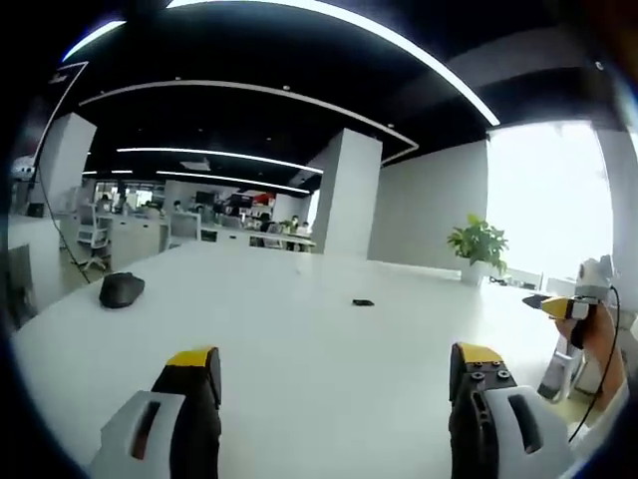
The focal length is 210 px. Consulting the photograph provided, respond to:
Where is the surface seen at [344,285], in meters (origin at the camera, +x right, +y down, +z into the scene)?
(0.040, 0.086, 0.522)

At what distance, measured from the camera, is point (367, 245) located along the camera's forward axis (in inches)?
134.34

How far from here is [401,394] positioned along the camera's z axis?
0.14 metres

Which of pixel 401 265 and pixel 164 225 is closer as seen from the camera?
pixel 401 265

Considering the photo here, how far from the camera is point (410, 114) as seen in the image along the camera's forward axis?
228.6 cm

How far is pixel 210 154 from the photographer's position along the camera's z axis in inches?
166.28

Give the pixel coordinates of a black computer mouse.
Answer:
(122, 289)

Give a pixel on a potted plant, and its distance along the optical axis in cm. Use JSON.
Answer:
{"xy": [479, 243], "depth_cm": 86.9}

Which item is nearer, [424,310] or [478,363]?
[478,363]

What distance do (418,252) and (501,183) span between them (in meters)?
1.65

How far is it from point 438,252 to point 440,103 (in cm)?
202.1

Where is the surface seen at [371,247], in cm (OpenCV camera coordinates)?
(84.1, -6.3, 409.6)

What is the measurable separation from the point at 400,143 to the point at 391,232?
159.2cm

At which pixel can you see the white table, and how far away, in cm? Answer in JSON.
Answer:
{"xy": [299, 339], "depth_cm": 22.1}

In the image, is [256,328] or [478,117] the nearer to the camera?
[256,328]

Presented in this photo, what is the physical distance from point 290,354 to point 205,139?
16.242 ft

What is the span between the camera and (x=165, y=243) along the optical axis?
6.296 ft

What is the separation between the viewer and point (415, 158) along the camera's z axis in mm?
3186

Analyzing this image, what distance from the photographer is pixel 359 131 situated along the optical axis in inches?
120.78

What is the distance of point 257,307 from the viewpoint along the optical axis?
11.33 inches

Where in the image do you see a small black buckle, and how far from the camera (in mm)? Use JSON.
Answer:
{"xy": [363, 301], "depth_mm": 401}
